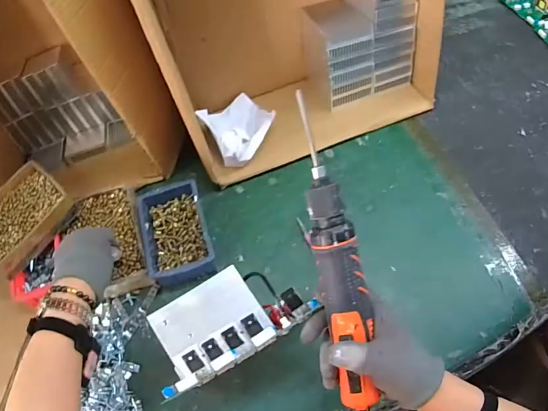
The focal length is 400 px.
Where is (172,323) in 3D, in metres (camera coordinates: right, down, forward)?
(-0.101, 0.123, 0.391)

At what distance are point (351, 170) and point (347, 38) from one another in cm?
20.8

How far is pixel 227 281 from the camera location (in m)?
0.411

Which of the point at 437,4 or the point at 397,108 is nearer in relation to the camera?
the point at 437,4

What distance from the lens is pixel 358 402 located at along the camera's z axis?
353 mm

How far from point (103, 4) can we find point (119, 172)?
318 millimetres

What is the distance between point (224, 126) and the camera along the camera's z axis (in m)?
0.696

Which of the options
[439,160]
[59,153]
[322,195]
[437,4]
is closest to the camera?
[322,195]

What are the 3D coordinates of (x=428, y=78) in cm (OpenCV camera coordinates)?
(28.0, -21.6, 65.2)

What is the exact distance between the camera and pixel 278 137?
693 mm

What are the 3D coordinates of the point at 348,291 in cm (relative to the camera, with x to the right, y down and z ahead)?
(6.5, 7.6, 34.4)

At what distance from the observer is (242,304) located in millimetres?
397

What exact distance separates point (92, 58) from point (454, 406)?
564 mm

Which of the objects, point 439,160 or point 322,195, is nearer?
point 322,195

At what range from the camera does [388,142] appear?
654mm

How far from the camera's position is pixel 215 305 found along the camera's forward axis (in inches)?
15.68

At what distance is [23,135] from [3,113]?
0.064 meters

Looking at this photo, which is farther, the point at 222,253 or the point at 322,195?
the point at 222,253

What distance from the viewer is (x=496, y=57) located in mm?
751

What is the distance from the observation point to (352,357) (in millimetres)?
312

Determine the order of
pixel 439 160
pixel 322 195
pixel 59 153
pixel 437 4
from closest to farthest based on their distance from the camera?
pixel 322 195
pixel 437 4
pixel 439 160
pixel 59 153

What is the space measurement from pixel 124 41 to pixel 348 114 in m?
0.394

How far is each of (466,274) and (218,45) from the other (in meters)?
0.530
